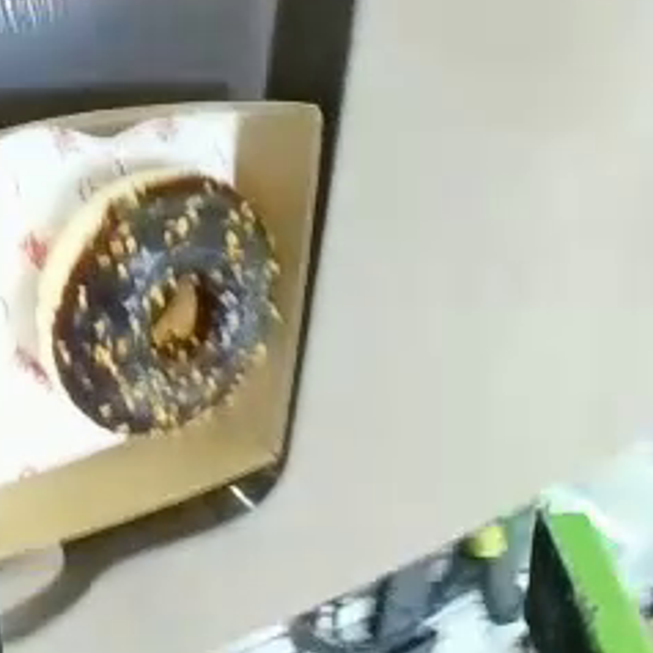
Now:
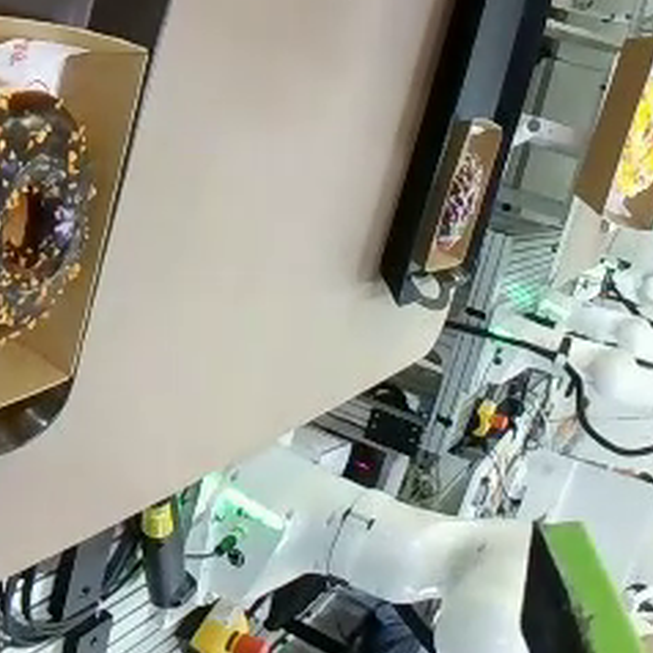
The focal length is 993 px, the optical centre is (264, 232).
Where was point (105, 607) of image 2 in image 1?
[429, 625]
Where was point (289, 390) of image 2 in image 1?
[606, 414]
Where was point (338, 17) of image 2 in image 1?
[620, 9]
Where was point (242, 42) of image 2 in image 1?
[489, 59]
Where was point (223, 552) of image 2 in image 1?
hidden
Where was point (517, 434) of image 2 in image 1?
out of view
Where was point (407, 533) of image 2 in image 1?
out of view
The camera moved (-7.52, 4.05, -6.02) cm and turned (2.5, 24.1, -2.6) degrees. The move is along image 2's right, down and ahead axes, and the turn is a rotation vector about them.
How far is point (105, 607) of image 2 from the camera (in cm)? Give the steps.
In image 1: (429, 625)
Lens distortion: too large to triangulate
Estimated depth ≈ 94.3 cm
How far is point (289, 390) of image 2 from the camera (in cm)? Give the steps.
In image 1: (606, 414)
Lens distortion: too large to triangulate
Estimated depth ≈ 75.7 cm
